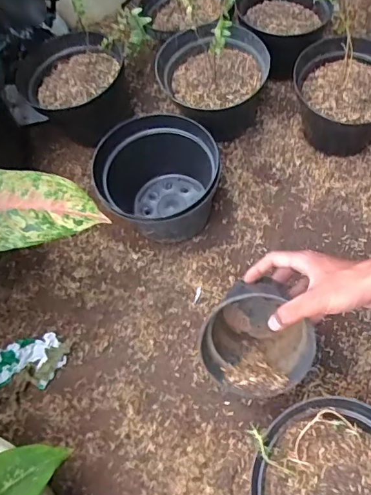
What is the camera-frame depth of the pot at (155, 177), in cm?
71.2
